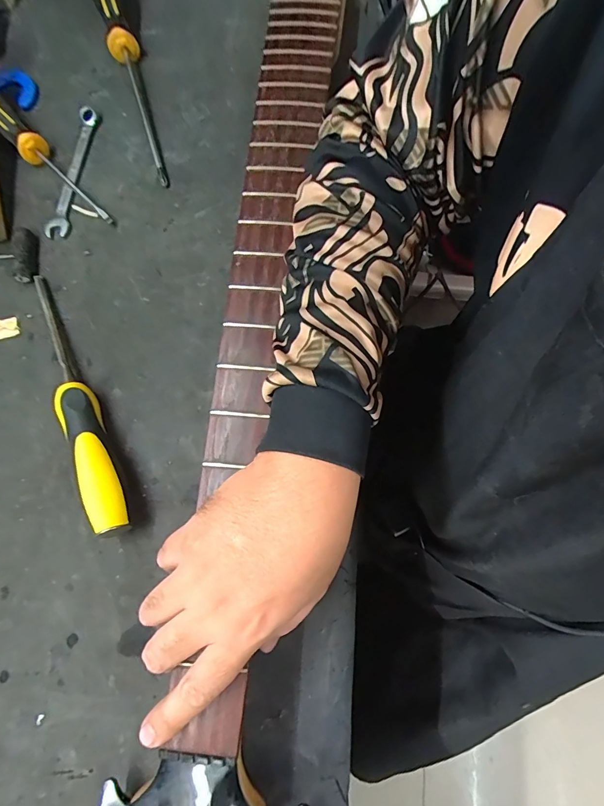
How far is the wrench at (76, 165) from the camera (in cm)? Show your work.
Opposite edges: (93, 109), (54, 238)
True span across the view ≈ 12.8 cm
Span in the image = √((93 - 54)² + (238 - 109)²) = 135 px
Focal length ≈ 390 px
Depth = focal length · true span / span in the image = 390 · 12.8 / 135 = 37.0 cm
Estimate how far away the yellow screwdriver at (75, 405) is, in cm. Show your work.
Opposite edges: (38, 275), (114, 531)
True span across the view ≈ 21.8 cm
Span in the image = √((114 - 38)² + (531 - 275)²) = 267 px
Depth = focal length · true span / span in the image = 390 · 21.8 / 267 = 31.8 cm
